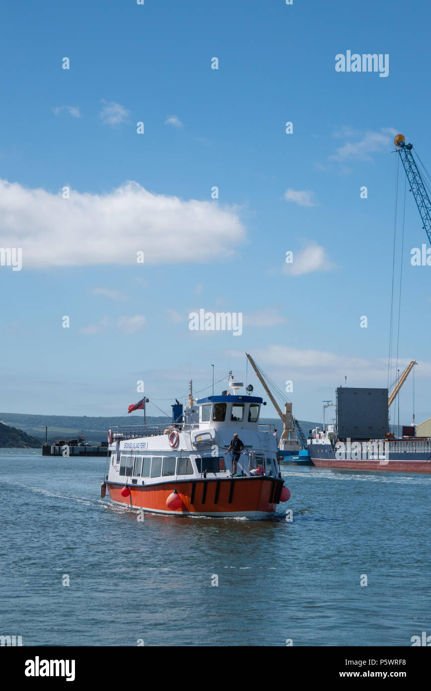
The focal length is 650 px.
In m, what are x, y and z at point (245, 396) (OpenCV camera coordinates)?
(1.66, 2.87, 36.81)

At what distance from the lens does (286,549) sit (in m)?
28.7

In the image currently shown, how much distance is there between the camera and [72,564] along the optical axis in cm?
2520

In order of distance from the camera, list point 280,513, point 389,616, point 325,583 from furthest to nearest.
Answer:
point 280,513
point 325,583
point 389,616

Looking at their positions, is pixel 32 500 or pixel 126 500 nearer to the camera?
pixel 126 500

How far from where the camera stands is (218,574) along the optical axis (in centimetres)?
2359

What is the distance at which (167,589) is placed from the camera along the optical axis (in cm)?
2114

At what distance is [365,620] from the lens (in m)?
17.7

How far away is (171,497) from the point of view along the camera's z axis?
35.1 meters

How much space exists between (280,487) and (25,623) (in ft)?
64.7

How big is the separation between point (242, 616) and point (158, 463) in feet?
67.5

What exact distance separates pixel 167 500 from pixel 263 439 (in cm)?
628

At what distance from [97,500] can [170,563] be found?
28.2 meters

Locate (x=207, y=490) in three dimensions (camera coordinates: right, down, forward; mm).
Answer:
(-428, 7567, 34188)

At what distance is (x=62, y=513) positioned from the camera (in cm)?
4316

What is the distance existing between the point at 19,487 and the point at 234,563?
47311mm

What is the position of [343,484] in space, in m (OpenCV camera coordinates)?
(14.73, 16.04, 75.31)

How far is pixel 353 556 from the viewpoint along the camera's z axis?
2753 centimetres

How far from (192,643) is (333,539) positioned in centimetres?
1782

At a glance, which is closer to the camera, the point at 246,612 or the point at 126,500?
the point at 246,612

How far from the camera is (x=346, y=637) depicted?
53.5ft
